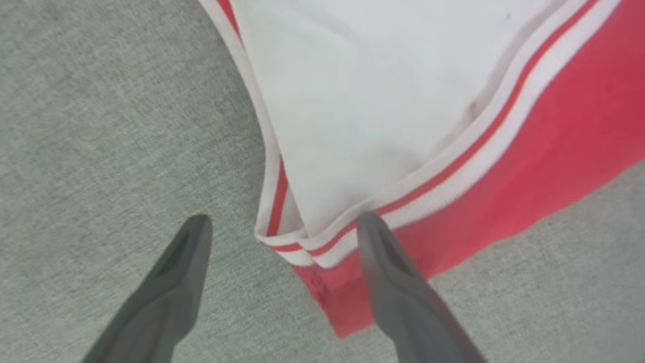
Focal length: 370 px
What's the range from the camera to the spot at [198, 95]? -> 4.8 inches
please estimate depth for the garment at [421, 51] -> 4.6 inches
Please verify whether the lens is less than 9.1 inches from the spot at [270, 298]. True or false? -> true
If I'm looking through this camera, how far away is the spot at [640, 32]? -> 4.9 inches
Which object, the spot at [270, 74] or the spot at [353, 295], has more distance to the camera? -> the spot at [353, 295]
